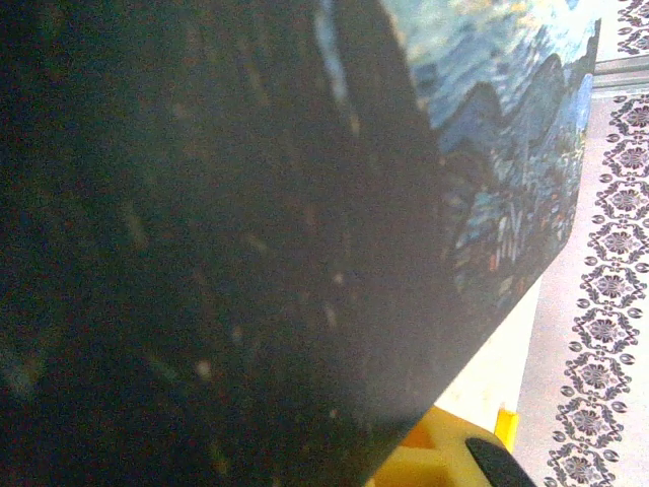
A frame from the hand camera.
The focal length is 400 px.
The spot at pixel (x=507, y=149) is how far from the spot at pixel (x=628, y=200) in centimeters? Leave out the unit.
60.4
The spot at pixel (x=465, y=253) is how far from the spot at pixel (x=603, y=372) in centimeters? Leave out the unit.
58.0
The spot at pixel (x=594, y=429) is how far from the spot at pixel (x=408, y=227) in centimeters? Leave out the unit.
60.4
From where the camera sits, does the spot at pixel (x=465, y=253) lie nearer than the spot at pixel (x=628, y=200)? Reply YES or NO.
YES
Determine whether the spot at pixel (x=594, y=429) or the spot at pixel (x=507, y=149) is closer to the camera.
spot at pixel (x=507, y=149)
Tell me the depth offset from the spot at pixel (x=462, y=158) to the spot at pixel (x=603, y=372). In centimeters, please. Leave out the unit.
44.5
the depth at the spot at pixel (x=408, y=227) in centimeters? Leave out the unit.
5.5
